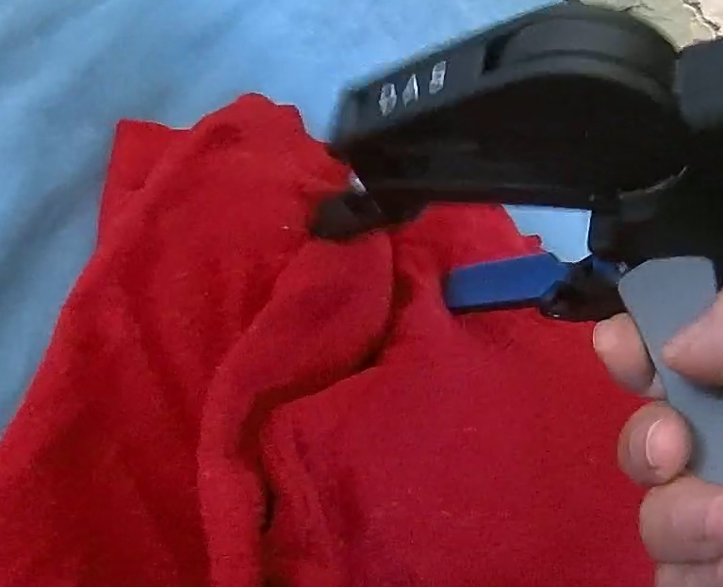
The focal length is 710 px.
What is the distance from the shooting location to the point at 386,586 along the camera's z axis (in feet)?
0.569

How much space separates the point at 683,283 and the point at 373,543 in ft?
0.341

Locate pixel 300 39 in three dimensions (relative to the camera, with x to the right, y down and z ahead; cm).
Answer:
(-2.9, -13.6, 35.6)

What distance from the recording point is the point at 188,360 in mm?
182

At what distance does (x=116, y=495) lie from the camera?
0.493 feet

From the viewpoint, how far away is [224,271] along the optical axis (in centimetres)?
20.6

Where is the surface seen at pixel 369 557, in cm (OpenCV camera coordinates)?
(0.3, 6.9, 17.6)

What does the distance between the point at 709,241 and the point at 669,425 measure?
0.137 ft

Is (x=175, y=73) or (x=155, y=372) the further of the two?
(x=175, y=73)

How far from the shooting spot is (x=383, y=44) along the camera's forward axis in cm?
41.5

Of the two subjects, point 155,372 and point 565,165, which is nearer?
point 565,165

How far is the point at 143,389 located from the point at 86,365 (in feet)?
0.052

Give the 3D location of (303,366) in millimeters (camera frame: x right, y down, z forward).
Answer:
(-16, 20, 194)

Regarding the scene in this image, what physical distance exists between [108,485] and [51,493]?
0.015 m

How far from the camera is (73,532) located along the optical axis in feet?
0.453

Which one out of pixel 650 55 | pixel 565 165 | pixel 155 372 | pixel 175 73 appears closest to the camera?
pixel 650 55

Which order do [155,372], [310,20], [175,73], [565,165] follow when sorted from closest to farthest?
[565,165] < [155,372] < [175,73] < [310,20]

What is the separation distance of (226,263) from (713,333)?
13.7 centimetres

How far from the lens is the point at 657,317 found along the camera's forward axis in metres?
0.154

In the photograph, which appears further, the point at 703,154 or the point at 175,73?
the point at 175,73

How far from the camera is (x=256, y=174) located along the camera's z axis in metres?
0.239

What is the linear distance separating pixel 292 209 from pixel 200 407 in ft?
0.286

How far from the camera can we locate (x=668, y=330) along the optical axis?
0.150 meters
